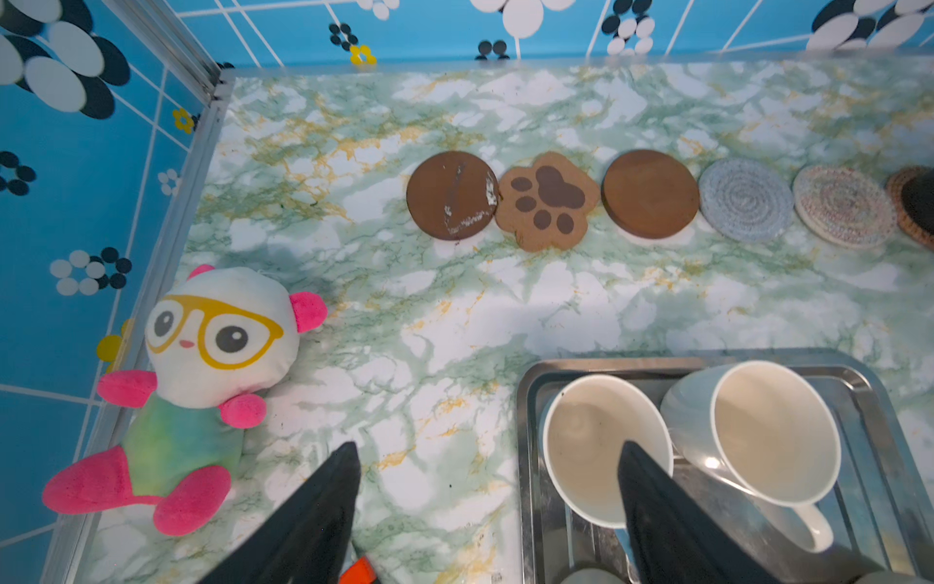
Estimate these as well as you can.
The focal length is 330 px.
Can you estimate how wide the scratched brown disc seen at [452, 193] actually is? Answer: About 11 cm.
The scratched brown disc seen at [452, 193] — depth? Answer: It's about 39 cm away.
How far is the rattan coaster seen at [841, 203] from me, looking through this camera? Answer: Roughly 38 cm from the viewpoint.
